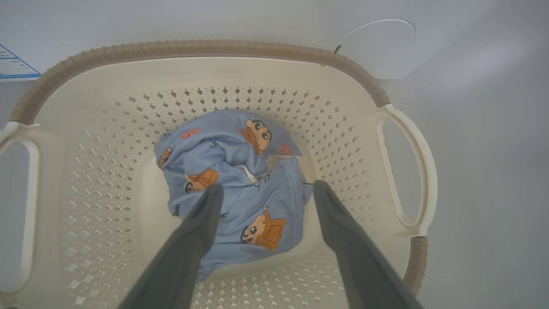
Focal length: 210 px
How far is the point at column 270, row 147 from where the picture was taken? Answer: Maybe 23.9 cm.
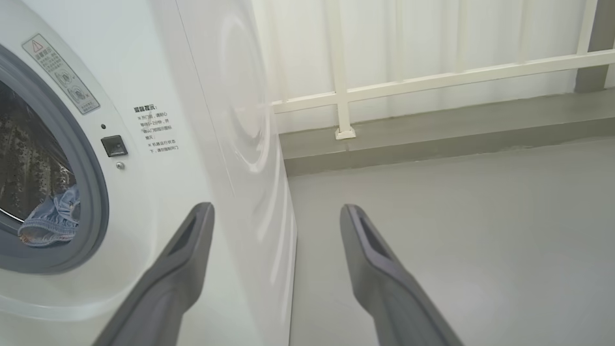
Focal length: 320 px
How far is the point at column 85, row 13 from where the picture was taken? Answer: Maybe 23.4 cm.
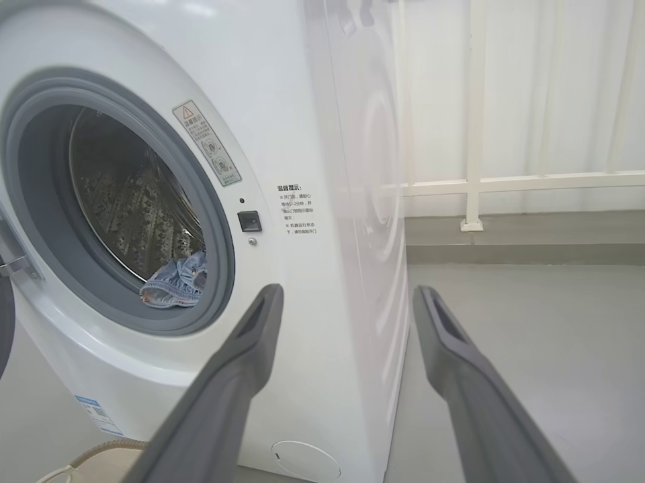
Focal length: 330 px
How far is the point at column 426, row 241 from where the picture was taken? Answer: Maybe 110.5 cm.
